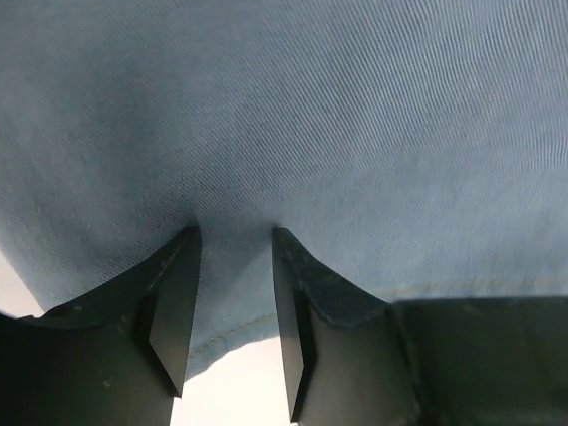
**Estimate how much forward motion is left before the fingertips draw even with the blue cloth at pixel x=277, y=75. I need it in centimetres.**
2.2 centimetres

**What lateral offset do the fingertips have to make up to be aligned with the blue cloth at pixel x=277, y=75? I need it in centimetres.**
right: 1.5 centimetres

